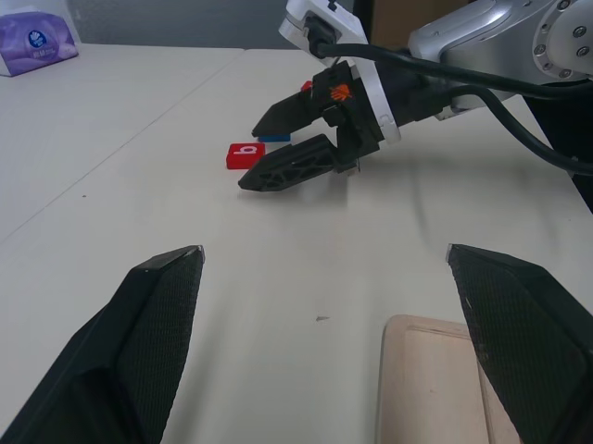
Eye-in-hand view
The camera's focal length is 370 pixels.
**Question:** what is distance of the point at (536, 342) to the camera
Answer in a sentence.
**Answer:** The distance from the camera to the point at (536, 342) comes out to 0.068 m.

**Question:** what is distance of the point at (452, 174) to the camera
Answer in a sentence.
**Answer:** The distance from the camera to the point at (452, 174) comes out to 0.287 m.

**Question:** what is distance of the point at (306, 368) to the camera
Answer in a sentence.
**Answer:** The distance from the camera to the point at (306, 368) comes out to 0.166 m.

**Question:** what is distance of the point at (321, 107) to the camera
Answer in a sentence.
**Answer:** The distance from the camera to the point at (321, 107) comes out to 0.245 m.

